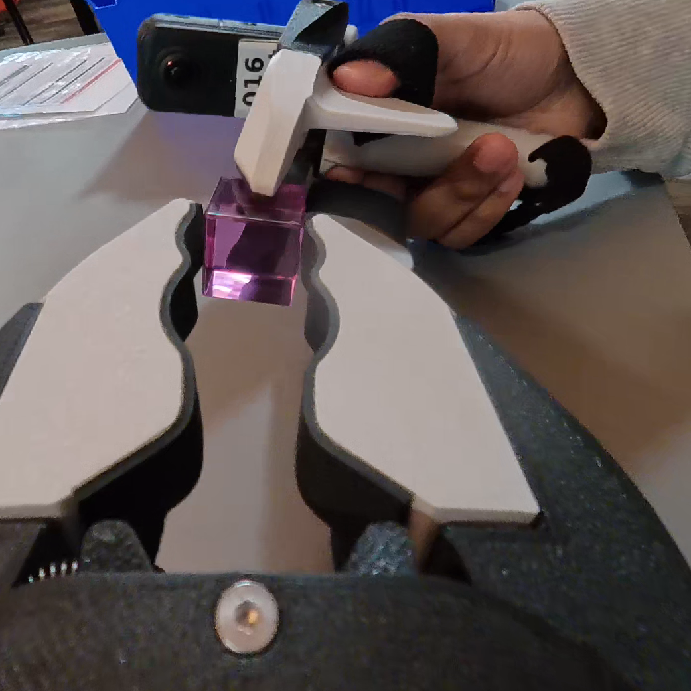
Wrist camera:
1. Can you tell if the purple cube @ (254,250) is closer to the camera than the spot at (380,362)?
No
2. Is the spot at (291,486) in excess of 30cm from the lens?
No
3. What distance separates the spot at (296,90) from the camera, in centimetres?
13.9
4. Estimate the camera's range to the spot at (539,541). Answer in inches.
2.7
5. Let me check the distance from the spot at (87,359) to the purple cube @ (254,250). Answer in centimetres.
5.7
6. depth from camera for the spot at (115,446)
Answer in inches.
2.7
